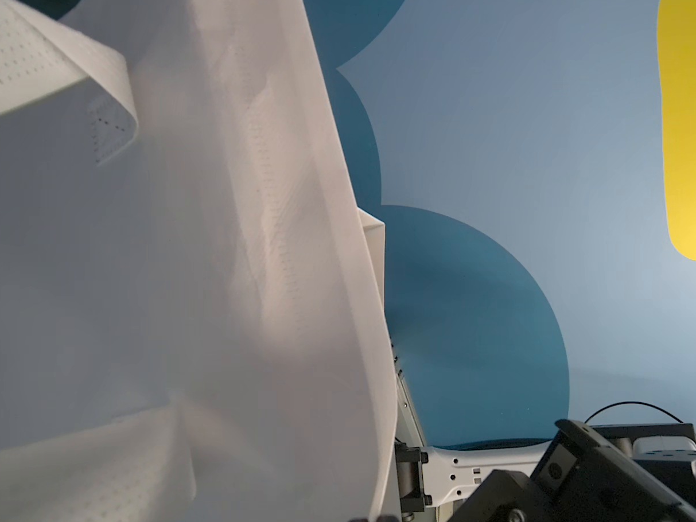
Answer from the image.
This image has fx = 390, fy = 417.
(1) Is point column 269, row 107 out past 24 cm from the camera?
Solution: no
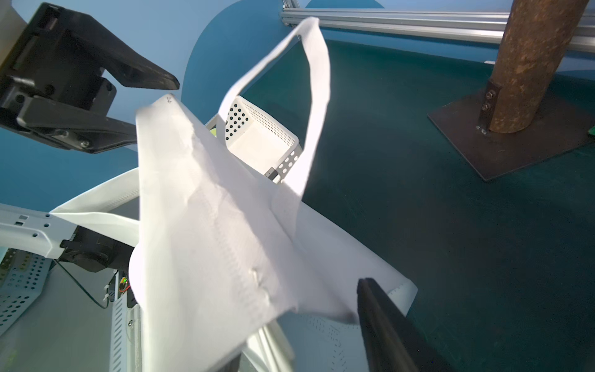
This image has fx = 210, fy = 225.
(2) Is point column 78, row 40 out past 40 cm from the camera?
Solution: no
